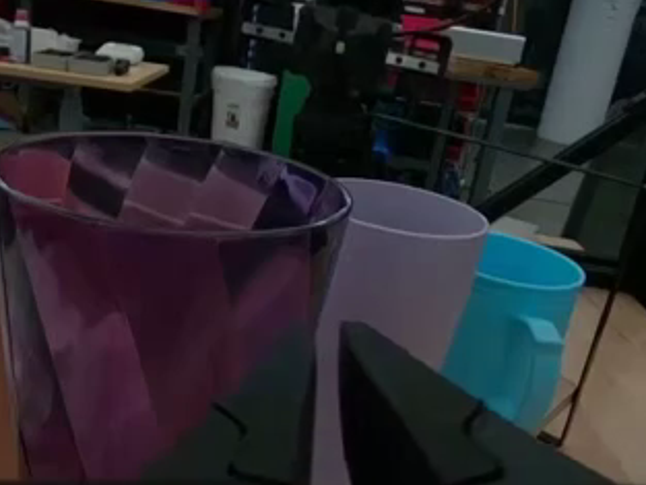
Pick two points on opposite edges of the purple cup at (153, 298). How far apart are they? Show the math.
True span ≈ 7.6 cm
Endpoints: (6, 317), (328, 277)
Span in the image = √((328 - 6)² + (317 - 277)²) = 324 px
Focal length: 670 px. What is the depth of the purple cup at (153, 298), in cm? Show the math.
Depth = focal length × true span / span in the image = 670 × 7.6 / 324 = 15.7 cm
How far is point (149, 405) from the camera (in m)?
0.155
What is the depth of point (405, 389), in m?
0.079
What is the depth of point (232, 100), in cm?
463.3
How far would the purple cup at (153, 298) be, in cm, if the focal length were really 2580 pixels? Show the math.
Depth = focal length × true span / span in the image = 2580 × 7.6 / 324 = 60.5 cm
